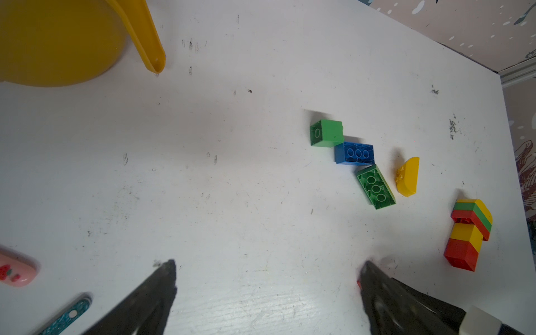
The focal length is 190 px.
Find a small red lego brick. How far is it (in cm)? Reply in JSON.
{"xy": [460, 254], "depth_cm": 35.1}
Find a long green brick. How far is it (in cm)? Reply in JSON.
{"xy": [371, 179], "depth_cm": 31.3}
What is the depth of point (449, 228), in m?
0.390
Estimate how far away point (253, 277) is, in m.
0.240
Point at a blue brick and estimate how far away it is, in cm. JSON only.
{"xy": [352, 154], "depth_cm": 30.2}
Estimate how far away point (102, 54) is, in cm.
19.1
